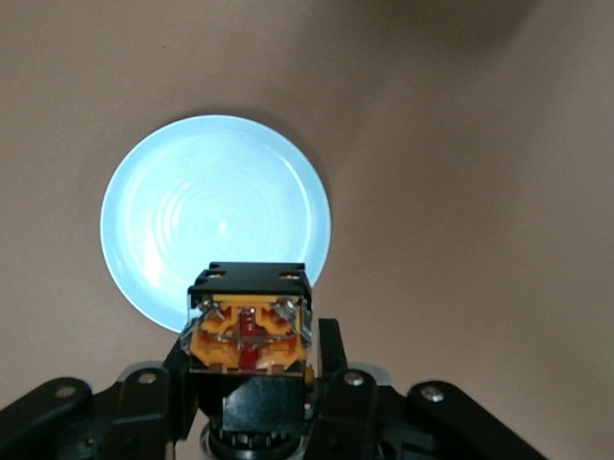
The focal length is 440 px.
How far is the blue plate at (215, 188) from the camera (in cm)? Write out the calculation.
Actual size ~ 18.5 cm
Opposite edges: (104, 253), (318, 176)
Size in the image = sqrt((318 - 104)**2 + (253 - 176)**2) = 227 px
Distance = focal length * actual size / size in the image = 440 * 18.5 / 227 = 35.9 cm
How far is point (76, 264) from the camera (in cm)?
36.9
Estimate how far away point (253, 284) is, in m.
0.134
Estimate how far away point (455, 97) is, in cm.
38.9
